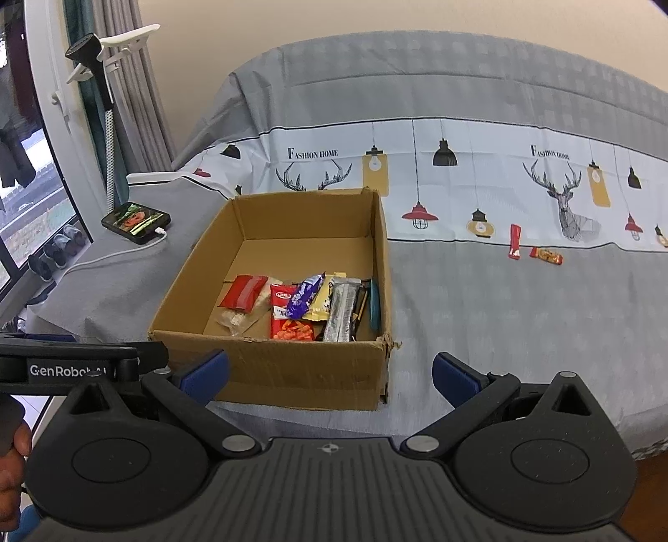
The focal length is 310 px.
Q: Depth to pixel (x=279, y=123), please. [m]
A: roughly 0.721 m
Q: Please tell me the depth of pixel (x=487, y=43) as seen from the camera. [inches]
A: roughly 22.0 in
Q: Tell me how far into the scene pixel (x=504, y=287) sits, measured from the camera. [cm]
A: roughly 49.3 cm
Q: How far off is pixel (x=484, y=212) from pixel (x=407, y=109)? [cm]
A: roughly 30.8 cm
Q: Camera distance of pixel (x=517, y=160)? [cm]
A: roughly 61.1 cm
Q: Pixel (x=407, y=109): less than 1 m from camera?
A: yes
